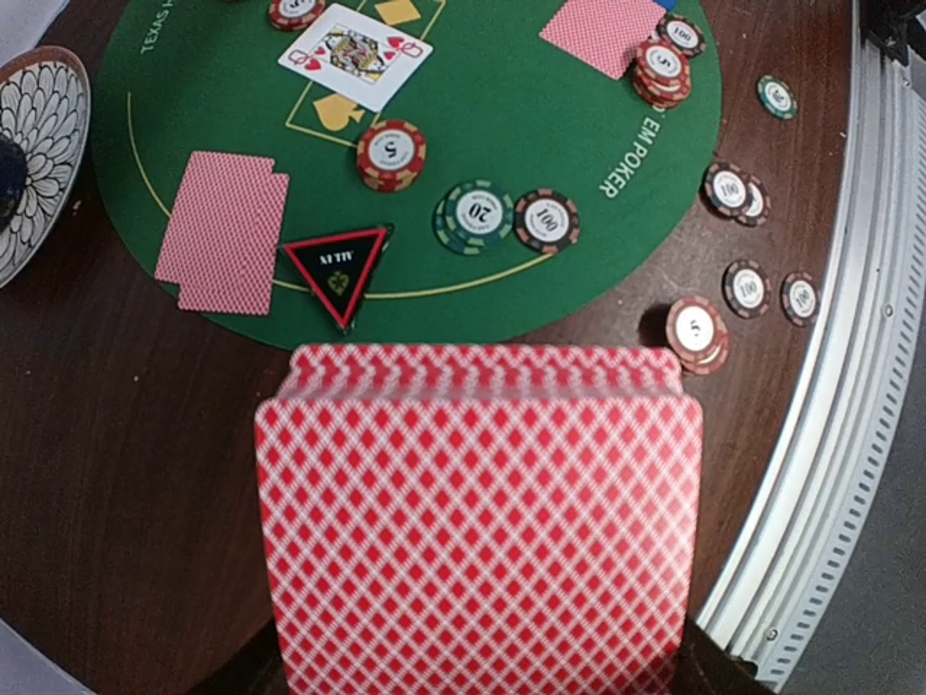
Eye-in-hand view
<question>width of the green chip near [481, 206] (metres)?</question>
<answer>0.040 m</answer>
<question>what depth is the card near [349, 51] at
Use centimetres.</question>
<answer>27.4 cm</answer>
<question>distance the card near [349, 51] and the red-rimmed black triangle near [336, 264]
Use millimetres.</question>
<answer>154 mm</answer>
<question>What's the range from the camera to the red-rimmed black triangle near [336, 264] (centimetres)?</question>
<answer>26.1 cm</answer>
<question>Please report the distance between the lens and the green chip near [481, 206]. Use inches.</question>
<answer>10.7 in</answer>
